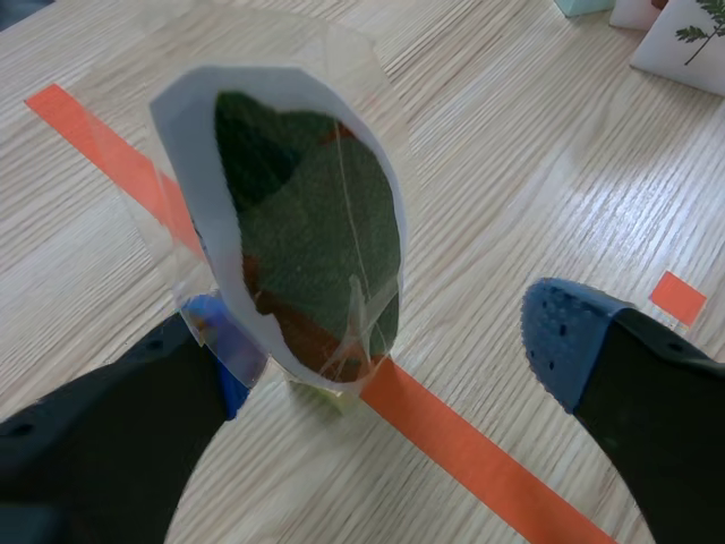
closer one (pixel x=689, y=396, pixel x=463, y=499)	Pixel x=689, y=396.
pixel x=493, y=368 or pixel x=112, y=160 farther away	Pixel x=112, y=160.
more distant of pixel x=136, y=59 / pixel x=621, y=320	Pixel x=136, y=59.
pixel x=54, y=255 z distance from camera	21.2 cm.
